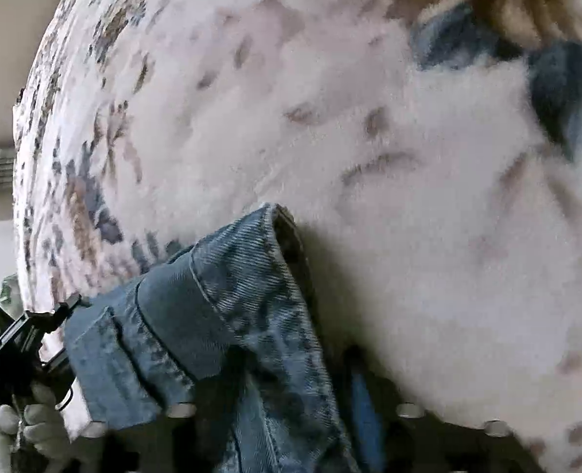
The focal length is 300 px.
Looking at pixel [417, 144] and pixel [274, 197], the one further back is pixel [274, 197].
Looking at pixel [230, 183] and pixel [441, 292], the one further back is pixel [230, 183].
From where the picture was taken, pixel [225, 288] is about 11 cm away.
Relative to the camera, pixel [332, 349] sits at a depth of 11 cm.
Seen from the camera, pixel [413, 226] lies at a depth of 9 cm.
Measured in 3D, the distance from pixel [332, 349] to pixel [274, 197] is 6 cm.
